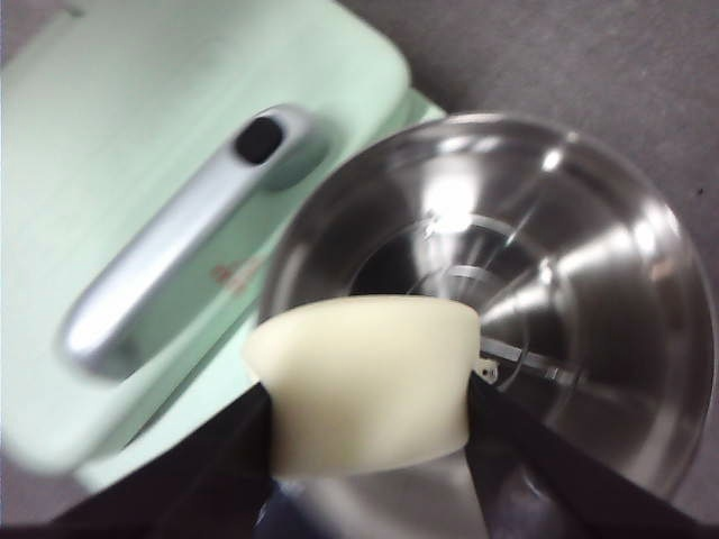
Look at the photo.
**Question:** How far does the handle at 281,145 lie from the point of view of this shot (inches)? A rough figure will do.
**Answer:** 8 in.

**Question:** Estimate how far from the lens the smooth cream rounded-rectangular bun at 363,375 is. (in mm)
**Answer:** 106 mm.

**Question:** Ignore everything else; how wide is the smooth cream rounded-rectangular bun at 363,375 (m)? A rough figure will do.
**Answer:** 0.04 m.

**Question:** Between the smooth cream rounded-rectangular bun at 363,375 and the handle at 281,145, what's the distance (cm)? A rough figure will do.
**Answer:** 12 cm.

